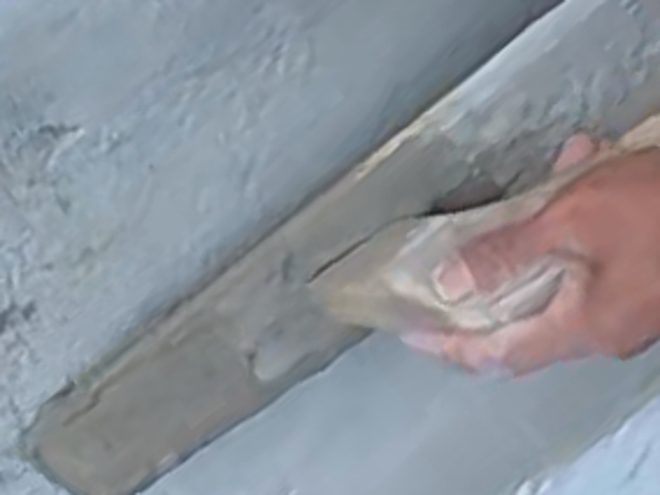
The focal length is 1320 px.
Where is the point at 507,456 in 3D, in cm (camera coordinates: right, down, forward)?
(11.3, 13.3, 86.9)

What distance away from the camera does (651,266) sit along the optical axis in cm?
44.7

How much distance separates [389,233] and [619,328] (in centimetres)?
9.1

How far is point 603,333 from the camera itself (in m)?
0.457

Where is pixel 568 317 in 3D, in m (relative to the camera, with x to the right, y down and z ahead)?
(0.081, 0.023, 0.460)

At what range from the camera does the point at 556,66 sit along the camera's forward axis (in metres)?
0.493

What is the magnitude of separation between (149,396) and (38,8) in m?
0.178

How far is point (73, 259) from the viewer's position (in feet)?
1.433

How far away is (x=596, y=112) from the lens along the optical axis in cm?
52.9

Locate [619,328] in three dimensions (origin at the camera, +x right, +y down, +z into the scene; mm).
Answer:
(98, 27, 458)

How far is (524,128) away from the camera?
507mm

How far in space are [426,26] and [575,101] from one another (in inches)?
2.59

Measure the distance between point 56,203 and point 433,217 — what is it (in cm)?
14.8

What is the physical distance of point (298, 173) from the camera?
1.653 feet

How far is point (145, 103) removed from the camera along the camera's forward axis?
0.414 metres

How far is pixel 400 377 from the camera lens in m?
0.684
